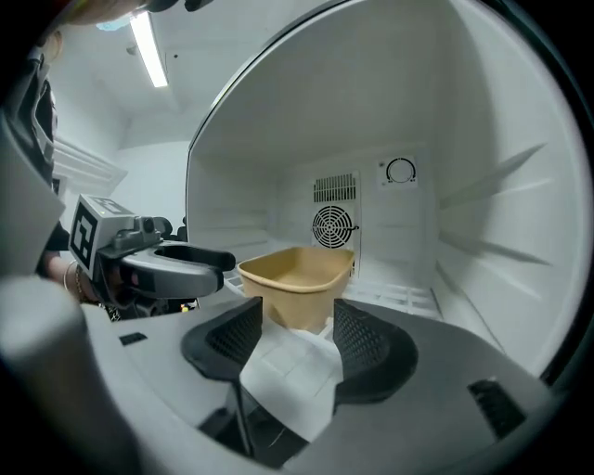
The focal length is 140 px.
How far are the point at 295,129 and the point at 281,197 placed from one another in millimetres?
196

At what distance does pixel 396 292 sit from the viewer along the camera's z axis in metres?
0.186

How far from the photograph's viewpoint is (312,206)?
0.294 metres

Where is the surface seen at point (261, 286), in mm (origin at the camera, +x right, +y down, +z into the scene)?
(-31, 44, 112)

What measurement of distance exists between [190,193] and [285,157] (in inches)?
7.57

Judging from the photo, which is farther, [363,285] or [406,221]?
[363,285]

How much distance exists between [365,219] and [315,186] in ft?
0.408

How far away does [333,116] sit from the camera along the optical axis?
13.2cm

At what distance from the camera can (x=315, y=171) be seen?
0.281 metres

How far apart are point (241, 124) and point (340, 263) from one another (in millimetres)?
229

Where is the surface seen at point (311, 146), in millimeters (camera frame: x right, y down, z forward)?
(23, -145, 209)

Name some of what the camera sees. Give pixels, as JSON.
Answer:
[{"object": "container", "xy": [299, 279]}]

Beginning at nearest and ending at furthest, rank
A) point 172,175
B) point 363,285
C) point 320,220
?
point 363,285 < point 320,220 < point 172,175

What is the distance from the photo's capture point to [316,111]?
0.127 m

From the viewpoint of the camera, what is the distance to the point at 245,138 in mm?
178

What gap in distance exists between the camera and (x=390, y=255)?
204 mm

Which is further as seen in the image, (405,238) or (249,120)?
(405,238)

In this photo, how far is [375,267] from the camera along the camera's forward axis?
0.222 metres
